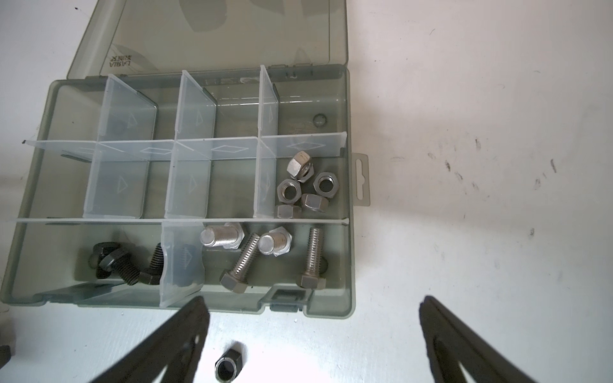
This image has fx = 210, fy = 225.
Your fingertips get to the black nut at <228, 366> if you move the hand eight centimetres to the left, thirteen centimetres down and four centimetres forward.
Distance from the fingertips to the lid at <152, 36>: thirty-five centimetres.
